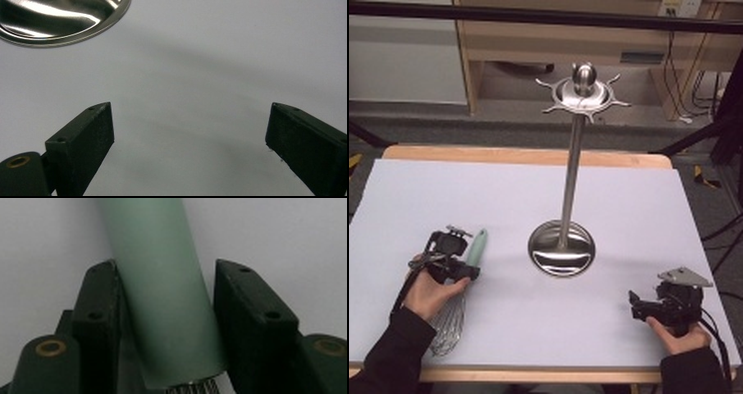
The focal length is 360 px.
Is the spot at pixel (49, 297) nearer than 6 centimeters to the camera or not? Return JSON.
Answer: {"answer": false}
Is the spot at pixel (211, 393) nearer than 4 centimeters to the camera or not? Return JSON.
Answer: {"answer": false}
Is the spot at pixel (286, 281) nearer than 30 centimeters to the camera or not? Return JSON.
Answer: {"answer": true}
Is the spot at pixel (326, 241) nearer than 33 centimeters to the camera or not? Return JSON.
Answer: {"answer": true}
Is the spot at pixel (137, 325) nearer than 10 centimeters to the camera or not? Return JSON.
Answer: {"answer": true}
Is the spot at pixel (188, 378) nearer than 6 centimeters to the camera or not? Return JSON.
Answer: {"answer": false}
